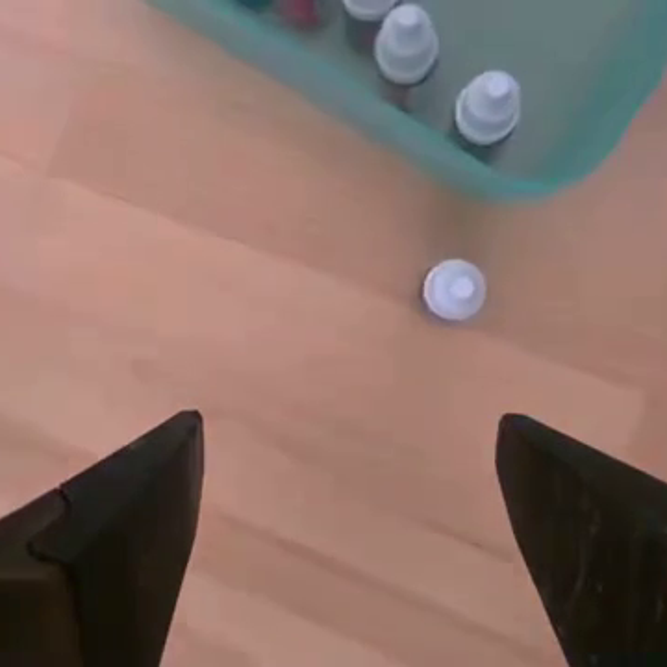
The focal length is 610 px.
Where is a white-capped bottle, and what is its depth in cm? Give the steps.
Position in the image: (406, 37)
Edge pixels: (374, 39), (432, 68)
Size in pixels = sqrt((432 - 374)^2 + (68 - 39)^2) = 65 px
True size ≈ 1.8 cm
Distance from the camera = focal length * true size / size in pixels = 610 * 1.8 / 65 = 16.9 cm
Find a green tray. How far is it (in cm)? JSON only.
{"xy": [584, 49], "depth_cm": 19.6}
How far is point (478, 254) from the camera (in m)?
0.203
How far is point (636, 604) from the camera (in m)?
0.073
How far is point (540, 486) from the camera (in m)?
0.095
